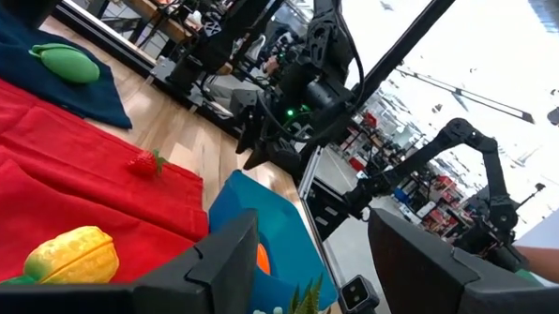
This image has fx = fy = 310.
**Question:** How far is the strawberry located at [144, 165] displaced sideways from the gripper fingers? Use cm.
**Answer:** Looks like 19.8 cm to the left.

**Question:** How far should I advance the hand so its fingertips are level with the red cloth located at [66, 187]? Use cm.
**Answer:** Roughly 16.6 cm ahead of the tips.

**Question:** Sideways, where's the red cloth located at [66, 187] compared to the fingertips? Use cm.
**Answer:** My estimate is 22.5 cm to the left.

**Question:** find the forward offset of the strawberry located at [144, 165] from the fingertips along the approach axis
Use cm.
**Answer:** About 26.8 cm.

